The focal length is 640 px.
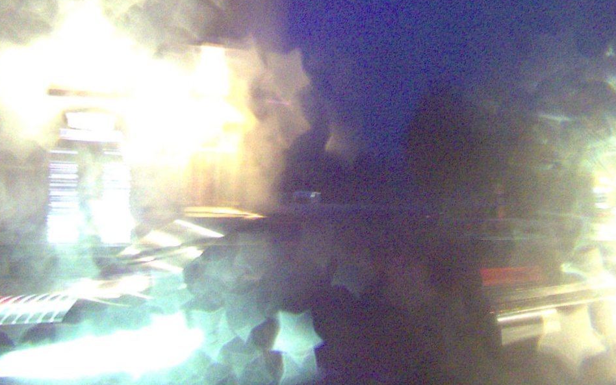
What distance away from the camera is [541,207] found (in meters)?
54.4

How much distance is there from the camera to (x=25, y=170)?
14.6m

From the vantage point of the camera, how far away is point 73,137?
1489cm

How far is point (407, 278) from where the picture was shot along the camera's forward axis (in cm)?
431

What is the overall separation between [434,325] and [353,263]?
2.12 feet

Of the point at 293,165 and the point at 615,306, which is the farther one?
the point at 293,165

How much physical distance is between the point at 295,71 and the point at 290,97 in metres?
0.63

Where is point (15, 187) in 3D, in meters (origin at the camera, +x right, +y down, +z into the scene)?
(-7.03, -0.13, 14.54)

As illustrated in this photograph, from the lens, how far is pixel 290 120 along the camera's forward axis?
17.0 m

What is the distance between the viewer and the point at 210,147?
16557mm

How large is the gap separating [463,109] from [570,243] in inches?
411

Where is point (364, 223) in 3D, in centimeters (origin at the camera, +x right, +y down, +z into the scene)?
(36, 20, 434)

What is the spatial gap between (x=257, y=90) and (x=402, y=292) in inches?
514

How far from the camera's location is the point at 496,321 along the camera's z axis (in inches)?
188

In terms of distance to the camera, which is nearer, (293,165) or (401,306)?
(401,306)

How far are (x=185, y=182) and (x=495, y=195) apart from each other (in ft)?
82.9

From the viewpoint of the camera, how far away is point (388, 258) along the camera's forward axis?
4424 millimetres

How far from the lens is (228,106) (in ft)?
54.1

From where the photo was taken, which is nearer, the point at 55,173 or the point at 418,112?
the point at 55,173

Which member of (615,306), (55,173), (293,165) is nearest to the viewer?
(615,306)

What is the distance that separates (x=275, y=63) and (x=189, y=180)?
12.2ft

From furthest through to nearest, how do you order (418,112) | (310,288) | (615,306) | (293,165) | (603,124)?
(603,124)
(418,112)
(293,165)
(615,306)
(310,288)

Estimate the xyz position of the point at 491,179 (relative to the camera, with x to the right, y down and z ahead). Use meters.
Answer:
(9.90, -0.69, 37.85)
